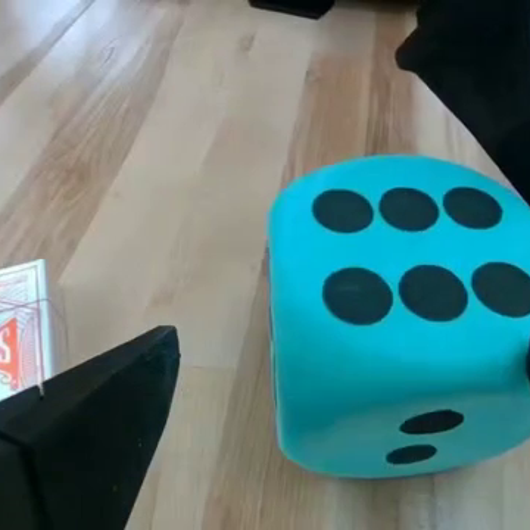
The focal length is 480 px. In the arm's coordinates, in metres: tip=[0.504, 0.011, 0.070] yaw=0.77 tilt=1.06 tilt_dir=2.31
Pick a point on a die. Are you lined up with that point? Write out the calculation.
Die: pixel (421, 317)
Going straight down, the gripper lands at: (358, 348)
Offset right in the picture ≈ 0.015 m
Offset up in the picture ≈ 0.005 m
Picture right, in the arm's axes = (cos(yaw), sin(yaw)) = (cos(0.77), sin(0.77)) = (0.718, 0.696)
Picture up, in the arm's axes = (-sin(yaw), cos(yaw)) = (-0.696, 0.718)
Move = offset right × picture right + offset up × picture up = 0.015 × (0.718, 0.696) + 0.005 × (-0.696, 0.718) = (0.007, 0.014) m
New position = tip + move = (0.504, 0.011) + (0.007, 0.014) = (0.511, 0.025) m
Length of the move = √(0.007² + 0.014²) = 0.016 m
Lined up (within 0.02 m)? 0.016 < 0.02, so yes
